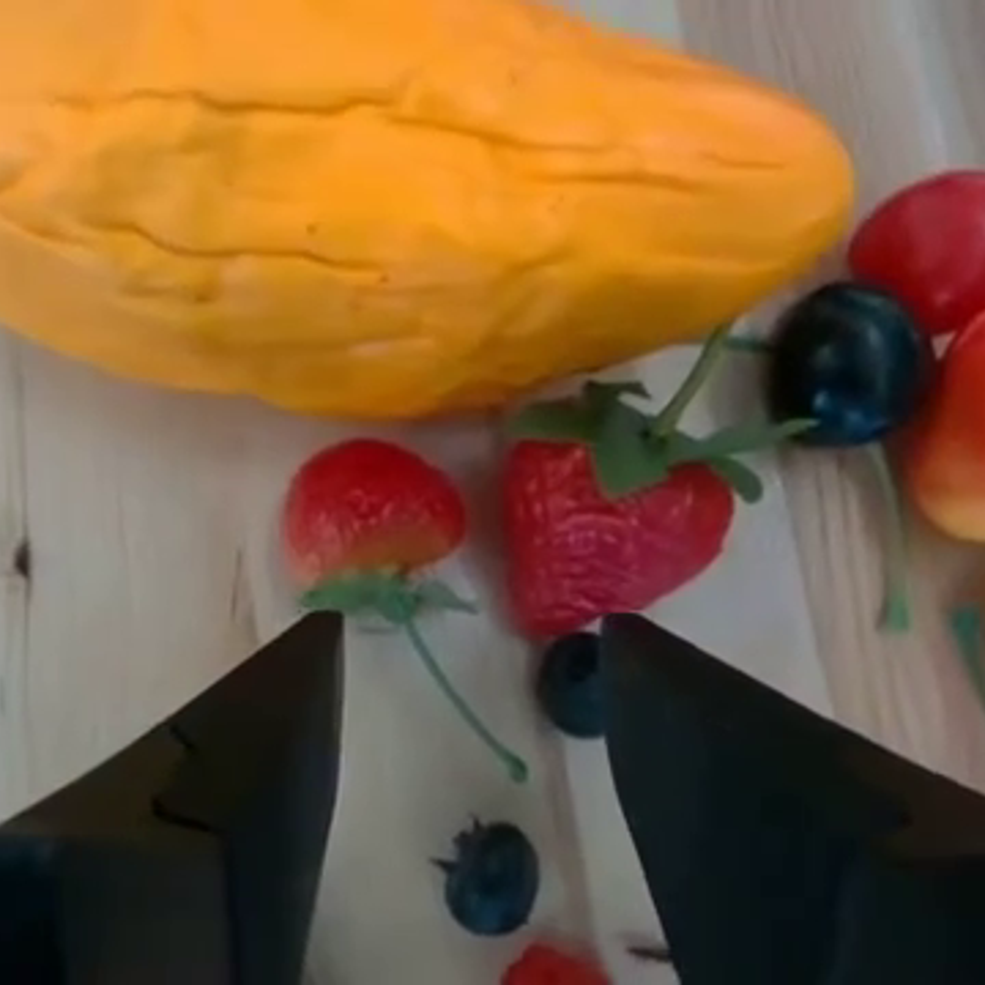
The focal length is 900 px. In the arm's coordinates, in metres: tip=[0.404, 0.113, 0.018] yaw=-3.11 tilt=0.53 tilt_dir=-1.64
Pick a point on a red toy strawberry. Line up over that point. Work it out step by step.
Red toy strawberry: at (622, 491)
Going straight down, the gripper lands at: (444, 647)
Error right in the picture ≈ 0.020 m
Error up in the picture ≈ 0.020 m
Picture right, in the arm's axes = (cos(yaw), sin(yaw)) = (cos(-3.11), sin(-3.11)) = (-1.000, -0.032)
Picture up, in the arm's axes = (-sin(yaw), cos(yaw)) = (0.032, -1.000)
Move = error right × picture right + error up × picture up = 0.020 × (-1.000, -0.032) + 0.020 × (0.032, -1.000) = (-0.019, -0.021) m
New position = tip + move = (0.404, 0.113) + (-0.019, -0.021) = (0.385, 0.092) m
Length of the move = √((-0.019)² + (-0.021)²) = 0.028 m
Lined up before moving (within 0.02 m)? 0.028 ≥ 0.02, so no
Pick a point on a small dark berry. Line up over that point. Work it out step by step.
Small dark berry: at (493, 865)
Going straight down, the gripper lands at: (444, 647)
Error right in the picture ≈ 0.006 m
Error up in the picture ≈ -0.029 m
Picture right, in the arm's axes = (cos(yaw), sin(yaw)) = (cos(-3.11), sin(-3.11)) = (-1.000, -0.032)
Picture up, in the arm's axes = (-sin(yaw), cos(yaw)) = (0.032, -1.000)
Move = error right × picture right + error up × picture up = 0.006 × (-1.000, -0.032) + (-0.029) × (0.032, -1.000) = (-0.007, 0.029) m
New position = tip + move = (0.404, 0.113) + (-0.007, 0.029) = (0.397, 0.142) m
Length of the move = √((-0.007)² + 0.029²) = 0.030 m
Lined up before moving (within 0.02 m)? 0.030 ≥ 0.02, so no
